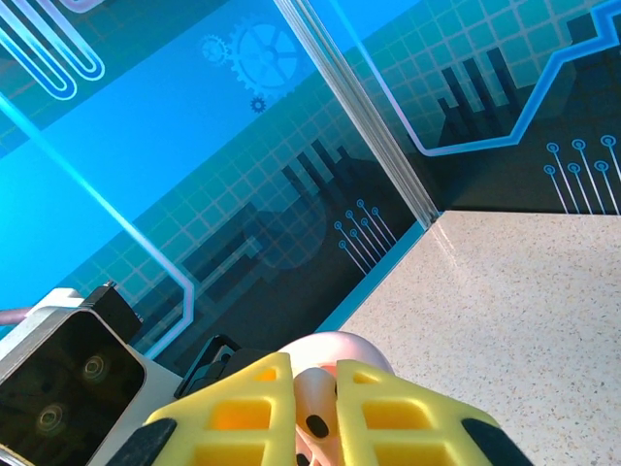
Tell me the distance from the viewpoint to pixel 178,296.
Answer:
69.6 centimetres.
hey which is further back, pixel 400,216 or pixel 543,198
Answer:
Pixel 400,216.
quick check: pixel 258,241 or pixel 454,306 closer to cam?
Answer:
Pixel 454,306.
